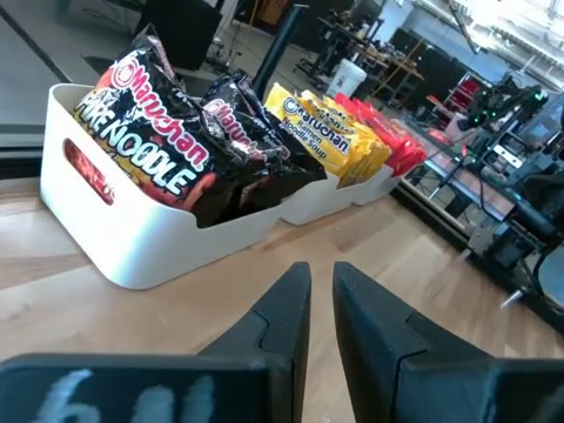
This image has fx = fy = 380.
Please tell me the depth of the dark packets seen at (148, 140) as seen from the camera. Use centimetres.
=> 23.9
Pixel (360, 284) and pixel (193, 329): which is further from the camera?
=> pixel (193, 329)
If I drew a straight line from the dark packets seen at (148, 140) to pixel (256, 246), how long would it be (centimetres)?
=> 16.9
